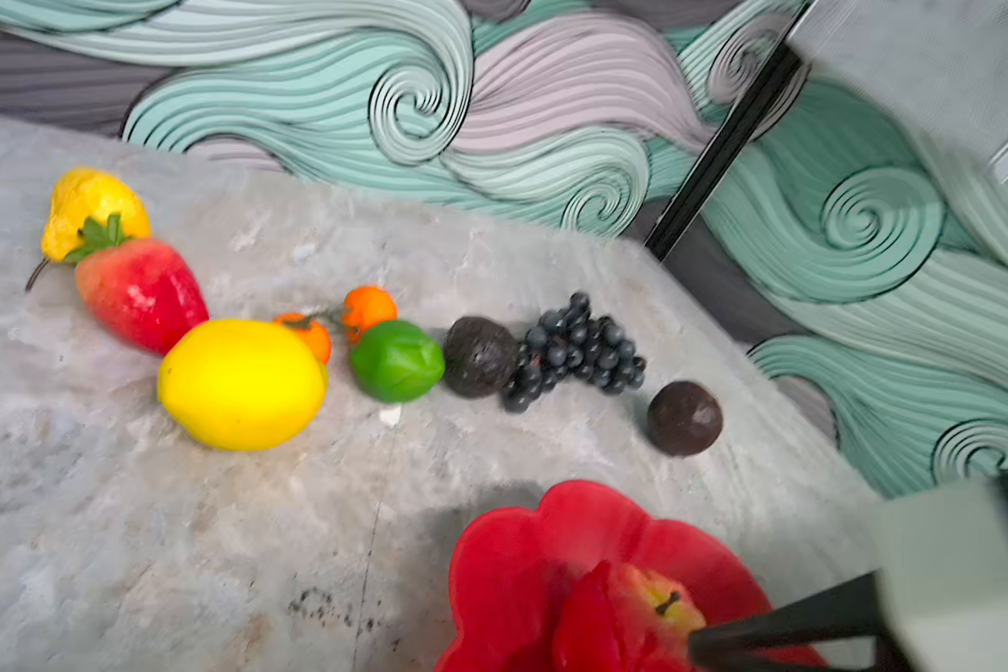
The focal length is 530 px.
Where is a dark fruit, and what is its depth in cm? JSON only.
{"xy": [684, 420], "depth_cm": 44.0}
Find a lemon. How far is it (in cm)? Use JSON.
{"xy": [243, 381], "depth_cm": 26.6}
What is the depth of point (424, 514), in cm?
32.2
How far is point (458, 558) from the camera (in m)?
0.246
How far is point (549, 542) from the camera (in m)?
0.302
